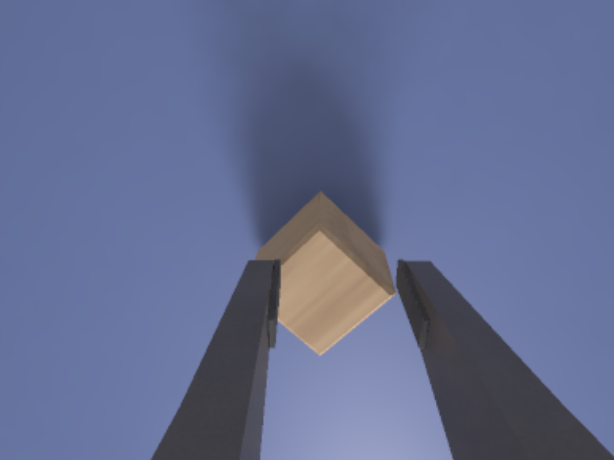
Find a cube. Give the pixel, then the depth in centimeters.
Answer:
[327,273], 12.9 centimeters

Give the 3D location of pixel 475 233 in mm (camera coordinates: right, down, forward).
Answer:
(57, 1, 156)

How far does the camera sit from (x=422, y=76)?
138 mm

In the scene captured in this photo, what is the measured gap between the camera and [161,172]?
0.499 feet

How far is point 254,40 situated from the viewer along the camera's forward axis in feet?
0.45

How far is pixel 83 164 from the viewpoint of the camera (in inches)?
5.98

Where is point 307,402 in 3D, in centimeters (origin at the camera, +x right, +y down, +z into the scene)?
(0.0, 6.8, 18.6)

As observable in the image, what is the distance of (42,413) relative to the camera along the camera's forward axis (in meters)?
0.19

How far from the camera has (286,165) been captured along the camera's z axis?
5.89 inches

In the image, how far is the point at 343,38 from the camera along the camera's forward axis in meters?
0.14

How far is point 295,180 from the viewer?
5.96 inches
